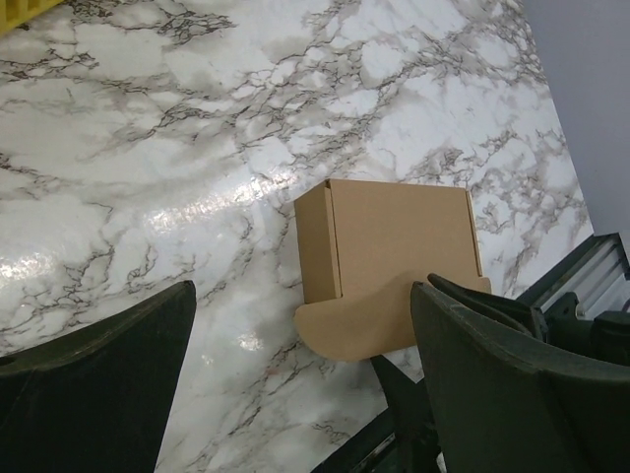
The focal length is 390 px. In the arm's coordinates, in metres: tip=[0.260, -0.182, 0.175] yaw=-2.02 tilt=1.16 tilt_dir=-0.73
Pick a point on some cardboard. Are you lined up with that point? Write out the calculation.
Cardboard: at (372, 238)
Where the gripper would land if lowered straight down: (191, 304)
Gap right in the picture ≈ 0.128 m
Gap up in the picture ≈ 0.054 m
Picture right, in the arm's axes = (cos(yaw), sin(yaw)) = (cos(-2.02), sin(-2.02)) = (-0.434, -0.901)
Picture up, in the arm's axes = (-sin(yaw), cos(yaw)) = (0.901, -0.434)
Move = gap right · picture right + gap up · picture up = 0.128 · (-0.434, -0.901) + 0.054 · (0.901, -0.434) = (-0.007, -0.139) m
Target = tip + move = (0.260, -0.182) + (-0.007, -0.139) = (0.253, -0.321) m
Distance to move = √((-0.007)² + (-0.139)²) = 0.139 m
Lined up (within 0.02 m)? 0.139 ≥ 0.02, so no
